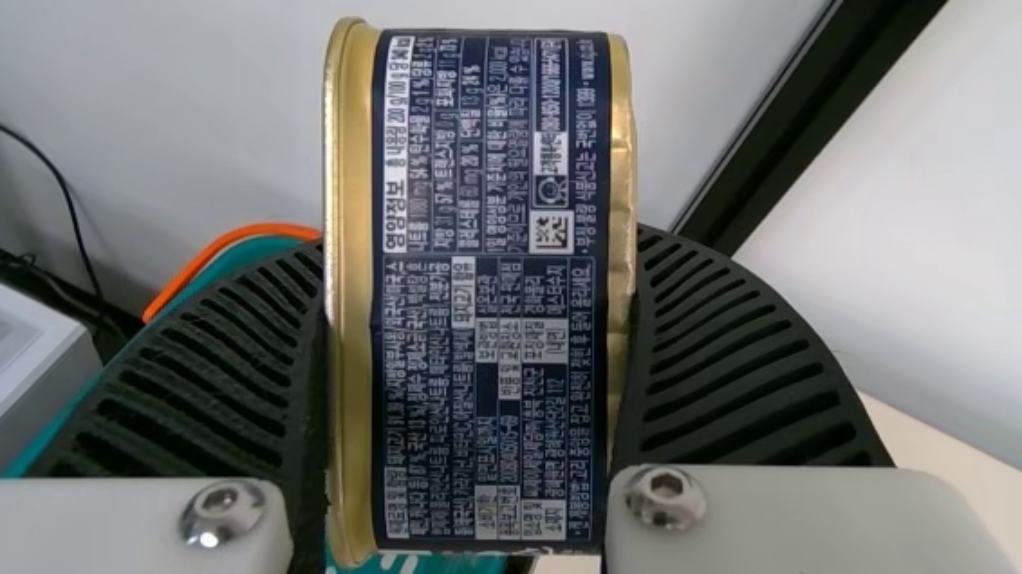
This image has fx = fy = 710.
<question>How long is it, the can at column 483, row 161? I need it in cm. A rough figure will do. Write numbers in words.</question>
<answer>eight centimetres</answer>
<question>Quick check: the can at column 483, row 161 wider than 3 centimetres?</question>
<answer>yes</answer>
